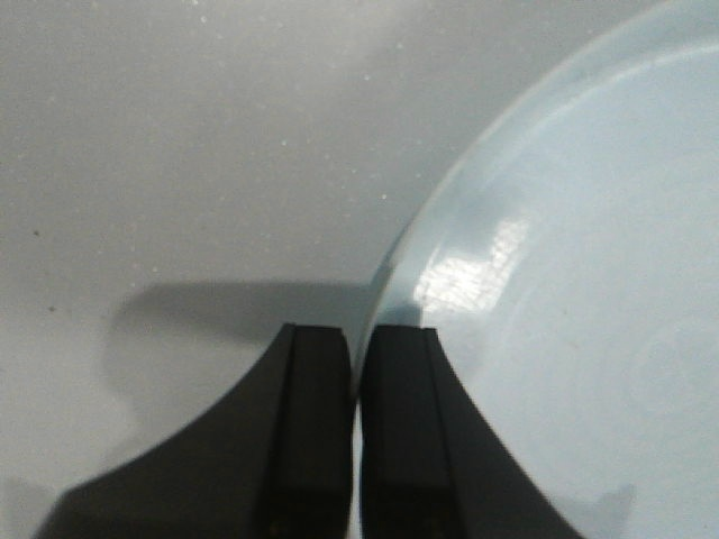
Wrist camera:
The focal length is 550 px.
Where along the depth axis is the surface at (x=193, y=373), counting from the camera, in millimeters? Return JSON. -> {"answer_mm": 131}
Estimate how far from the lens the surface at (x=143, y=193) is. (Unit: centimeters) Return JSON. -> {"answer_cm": 11}
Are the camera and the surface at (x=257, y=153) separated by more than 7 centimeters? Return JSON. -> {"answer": true}
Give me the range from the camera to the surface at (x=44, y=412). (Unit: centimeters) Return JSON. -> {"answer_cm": 13}
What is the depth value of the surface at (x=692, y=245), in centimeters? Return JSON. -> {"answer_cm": 13}
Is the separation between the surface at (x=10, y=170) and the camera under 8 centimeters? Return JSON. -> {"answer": false}
